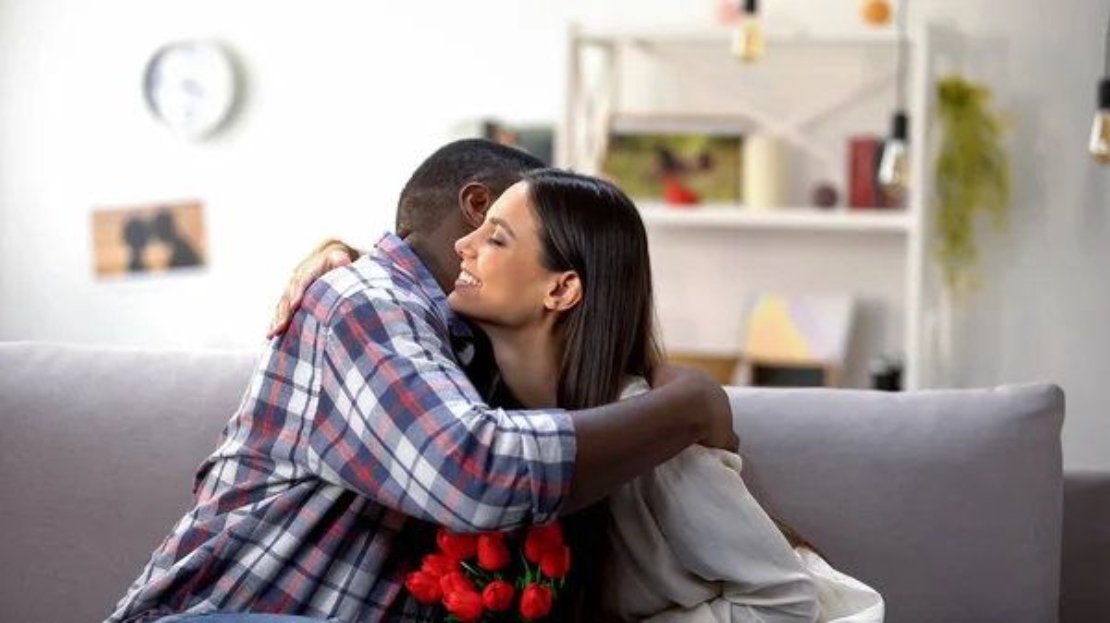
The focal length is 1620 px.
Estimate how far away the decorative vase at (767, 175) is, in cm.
461.3
